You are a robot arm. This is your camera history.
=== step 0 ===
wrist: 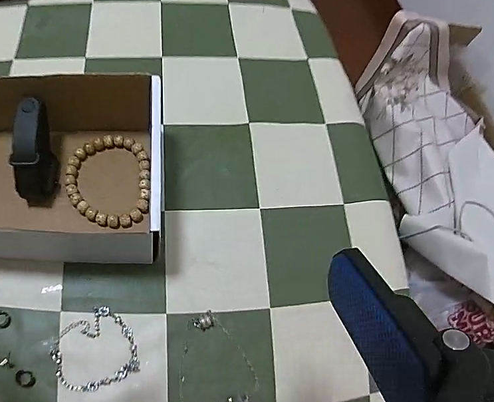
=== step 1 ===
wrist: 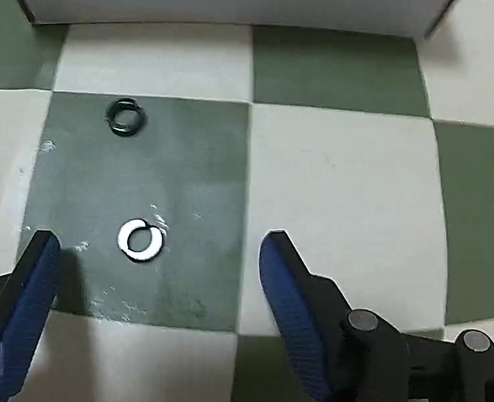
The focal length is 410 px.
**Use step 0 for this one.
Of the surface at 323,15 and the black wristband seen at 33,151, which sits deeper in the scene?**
The surface at 323,15

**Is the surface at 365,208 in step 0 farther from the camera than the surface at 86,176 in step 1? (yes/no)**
Yes

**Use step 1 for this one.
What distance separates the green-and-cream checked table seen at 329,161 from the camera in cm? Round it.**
14 centimeters

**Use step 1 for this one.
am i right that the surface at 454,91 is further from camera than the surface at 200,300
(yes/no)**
Yes

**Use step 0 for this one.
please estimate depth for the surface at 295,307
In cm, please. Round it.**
30 centimeters

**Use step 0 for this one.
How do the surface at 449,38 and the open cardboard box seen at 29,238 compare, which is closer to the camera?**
The open cardboard box seen at 29,238

